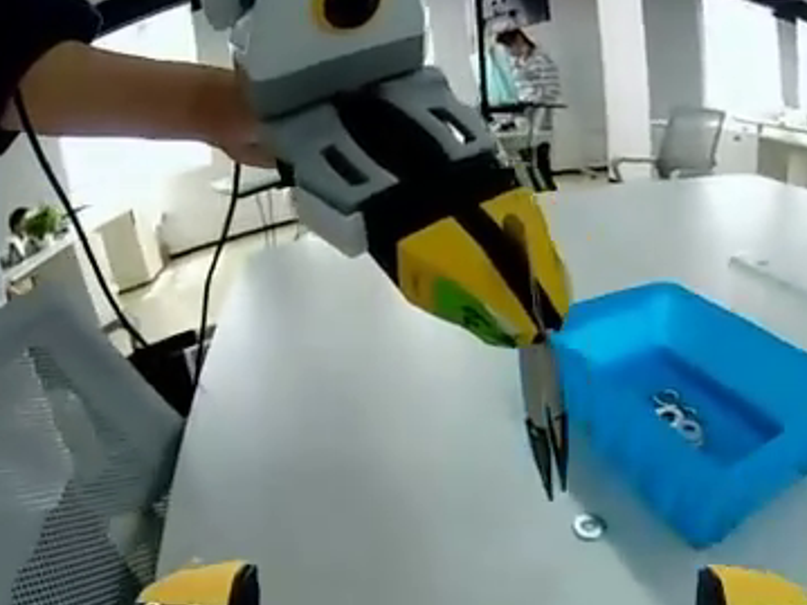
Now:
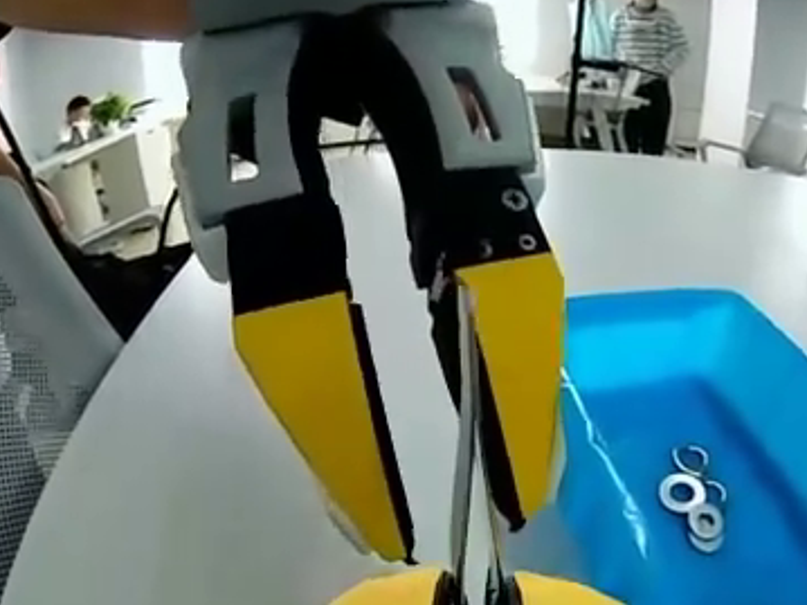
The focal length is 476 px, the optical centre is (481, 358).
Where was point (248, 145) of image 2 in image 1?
moved
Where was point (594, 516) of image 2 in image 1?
[617, 439]
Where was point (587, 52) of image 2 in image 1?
[494, 99]
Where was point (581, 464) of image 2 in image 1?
[598, 407]
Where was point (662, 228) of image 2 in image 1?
[600, 248]
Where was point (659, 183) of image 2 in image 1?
[587, 209]
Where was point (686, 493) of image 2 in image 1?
[670, 417]
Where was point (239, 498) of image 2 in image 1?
[354, 494]
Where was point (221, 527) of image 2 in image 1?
[349, 517]
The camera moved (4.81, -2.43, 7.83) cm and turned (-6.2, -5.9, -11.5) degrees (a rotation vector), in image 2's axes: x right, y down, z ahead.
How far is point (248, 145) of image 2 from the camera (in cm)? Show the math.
Same point in image 1: it moved, so can't triangulate
Depth by eye ≈ 8.5 cm
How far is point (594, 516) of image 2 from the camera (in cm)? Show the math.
Same point in image 1: (617, 439)
Lens distortion: too large to triangulate
Depth by eye ≈ 14.4 cm
